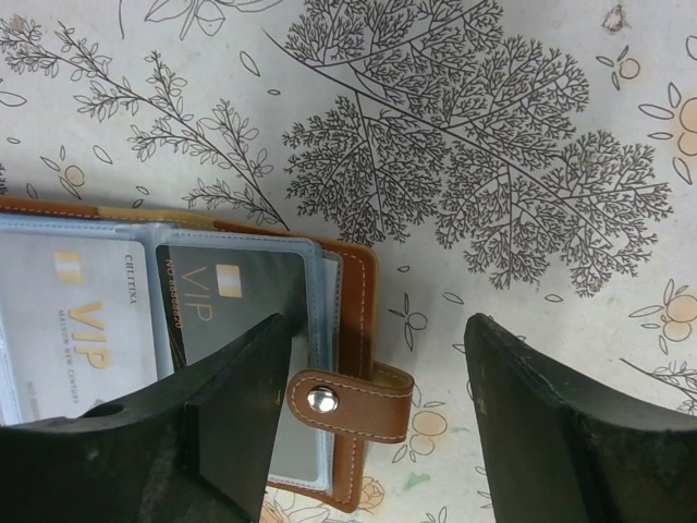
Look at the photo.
* **pixel (234, 71) camera depth:** 15.2 centimeters
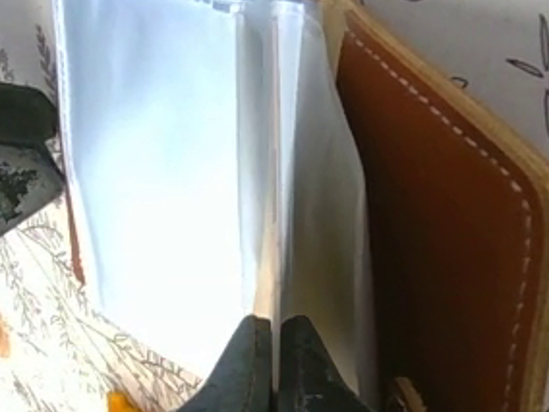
* **pixel (486, 200) camera depth:** 12.6 centimeters
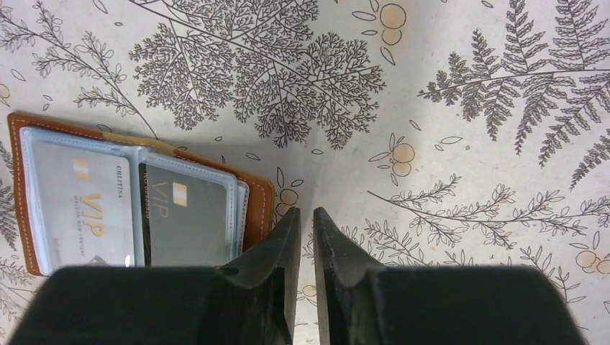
* **pixel (347, 84) camera depth:** 14.2 centimeters
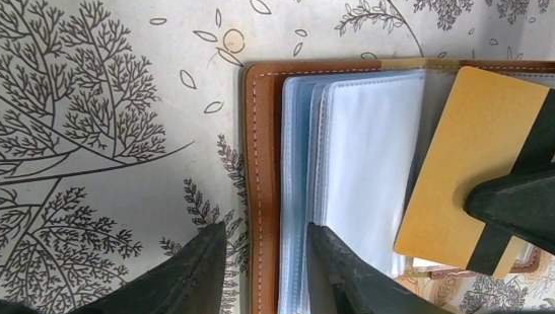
* **pixel (291, 164) camera depth:** 15.1 centimeters
